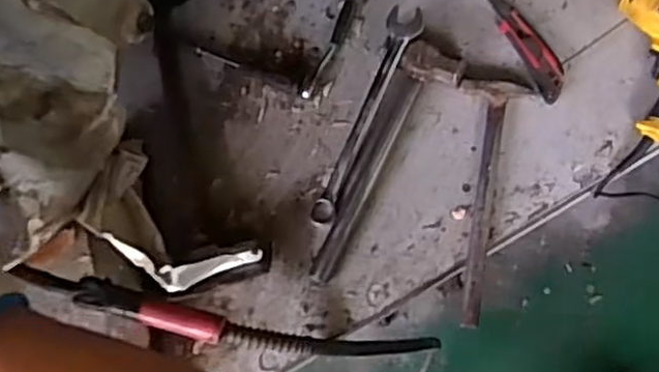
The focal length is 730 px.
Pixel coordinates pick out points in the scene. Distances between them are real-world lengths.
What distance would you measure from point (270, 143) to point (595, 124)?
418 mm

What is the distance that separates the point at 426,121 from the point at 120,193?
0.421 m

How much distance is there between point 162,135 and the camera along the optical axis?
101.0 centimetres

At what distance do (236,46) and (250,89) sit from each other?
0.219 feet

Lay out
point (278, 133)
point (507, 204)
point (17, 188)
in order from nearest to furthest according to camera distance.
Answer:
point (17, 188), point (507, 204), point (278, 133)

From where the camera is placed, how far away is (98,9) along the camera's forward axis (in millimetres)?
606

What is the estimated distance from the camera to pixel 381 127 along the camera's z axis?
91.5 centimetres

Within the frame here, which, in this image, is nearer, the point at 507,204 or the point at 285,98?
the point at 507,204

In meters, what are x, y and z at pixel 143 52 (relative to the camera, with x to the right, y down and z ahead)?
(-0.241, -0.181, 1.023)

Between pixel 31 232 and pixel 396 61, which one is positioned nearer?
pixel 31 232

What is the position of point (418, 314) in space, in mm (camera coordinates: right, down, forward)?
(173, 242, 1415)

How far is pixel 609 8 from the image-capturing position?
89.1 centimetres

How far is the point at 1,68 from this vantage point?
1.844 ft

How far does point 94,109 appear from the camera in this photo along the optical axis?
0.631 meters

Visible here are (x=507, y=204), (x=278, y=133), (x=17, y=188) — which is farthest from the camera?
(x=278, y=133)

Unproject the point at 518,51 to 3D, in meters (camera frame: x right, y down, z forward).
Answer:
(0.243, -0.173, 0.904)

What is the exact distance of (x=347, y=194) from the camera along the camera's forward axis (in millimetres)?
923

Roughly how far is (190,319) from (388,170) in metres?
0.281

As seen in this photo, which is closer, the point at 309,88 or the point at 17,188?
the point at 17,188

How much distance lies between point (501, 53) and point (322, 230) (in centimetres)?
31.9

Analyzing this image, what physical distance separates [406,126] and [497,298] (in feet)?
1.848

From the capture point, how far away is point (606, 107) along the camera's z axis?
881 millimetres

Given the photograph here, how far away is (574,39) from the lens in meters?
0.900
